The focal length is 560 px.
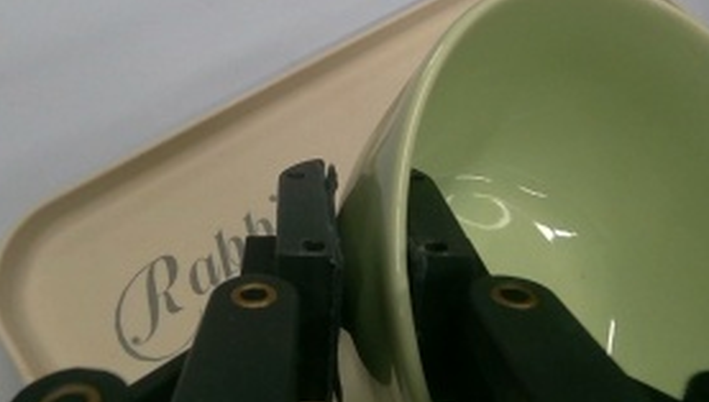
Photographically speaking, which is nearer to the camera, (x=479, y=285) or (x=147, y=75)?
(x=479, y=285)

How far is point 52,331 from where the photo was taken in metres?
0.17

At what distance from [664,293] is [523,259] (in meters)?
0.03

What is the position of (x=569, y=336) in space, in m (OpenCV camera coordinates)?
(0.023, 0.015, 0.065)

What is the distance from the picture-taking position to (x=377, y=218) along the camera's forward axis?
0.08 m

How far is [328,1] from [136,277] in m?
0.17

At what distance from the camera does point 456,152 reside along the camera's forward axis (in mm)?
142

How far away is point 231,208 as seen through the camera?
0.21 meters

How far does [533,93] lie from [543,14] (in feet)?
0.09

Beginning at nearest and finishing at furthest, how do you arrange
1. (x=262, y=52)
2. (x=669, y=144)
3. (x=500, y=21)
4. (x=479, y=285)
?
(x=479, y=285) → (x=500, y=21) → (x=669, y=144) → (x=262, y=52)

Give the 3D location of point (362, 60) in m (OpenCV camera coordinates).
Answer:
(0.003, -0.067, 0.263)

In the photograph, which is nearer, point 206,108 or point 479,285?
point 479,285

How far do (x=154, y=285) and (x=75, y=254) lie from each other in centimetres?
3.0

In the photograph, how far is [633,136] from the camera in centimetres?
13.2

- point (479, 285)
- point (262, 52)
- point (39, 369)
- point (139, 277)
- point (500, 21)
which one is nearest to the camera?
point (479, 285)

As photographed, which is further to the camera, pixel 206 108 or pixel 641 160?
pixel 206 108

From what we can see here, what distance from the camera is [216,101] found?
235 millimetres

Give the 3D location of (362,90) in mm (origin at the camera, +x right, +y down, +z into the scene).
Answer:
(3, -51, 257)

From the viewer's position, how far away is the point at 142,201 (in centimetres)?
20.2

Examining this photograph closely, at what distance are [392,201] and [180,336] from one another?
13.6 cm

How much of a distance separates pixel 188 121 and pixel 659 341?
0.18 meters

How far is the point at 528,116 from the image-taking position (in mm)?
134

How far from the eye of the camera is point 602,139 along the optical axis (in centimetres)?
13.6
